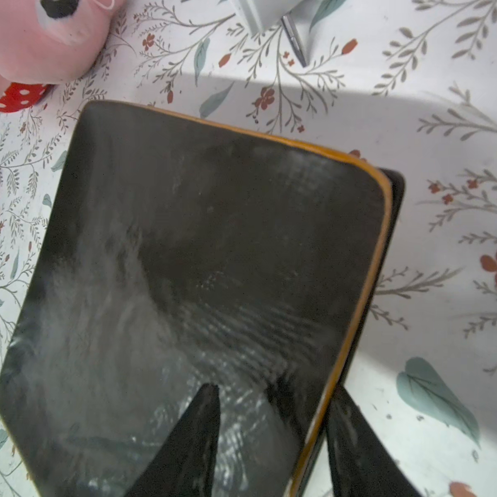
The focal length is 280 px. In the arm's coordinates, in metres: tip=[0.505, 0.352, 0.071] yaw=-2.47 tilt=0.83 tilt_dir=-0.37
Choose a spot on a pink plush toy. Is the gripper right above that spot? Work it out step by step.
Pink plush toy: pixel (36, 42)
Where the gripper would land: (273, 397)
Offset right in the picture ≈ -0.199 m
Offset up in the picture ≈ 0.221 m
Picture right, in the arm's axes = (cos(yaw), sin(yaw)) = (cos(-2.47), sin(-2.47)) = (-0.783, -0.622)
Picture up, in the arm's axes = (-sin(yaw), cos(yaw)) = (0.622, -0.783)
Move = offset right · picture right + offset up · picture up = -0.199 · (-0.783, -0.622) + 0.221 · (0.622, -0.783) = (0.293, -0.049) m
Goal = tip + move = (0.505, 0.352) + (0.293, -0.049) = (0.798, 0.303) m
Length of the move = √(0.293² + (-0.049)²) = 0.297 m
Lined up (within 0.02 m)? 0.297 ≥ 0.02, so no
